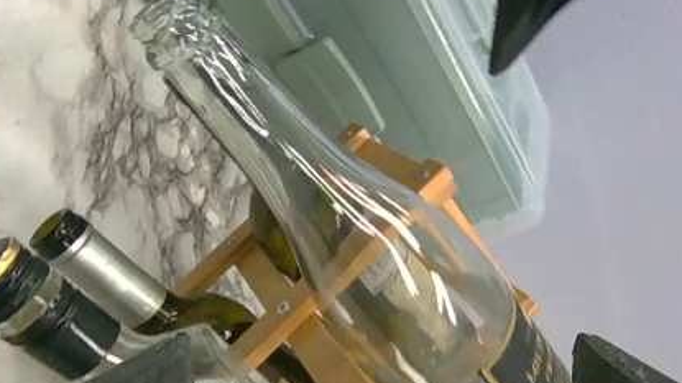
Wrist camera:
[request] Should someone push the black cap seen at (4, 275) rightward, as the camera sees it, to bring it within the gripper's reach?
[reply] Yes
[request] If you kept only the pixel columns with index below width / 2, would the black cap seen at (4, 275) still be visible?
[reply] Yes
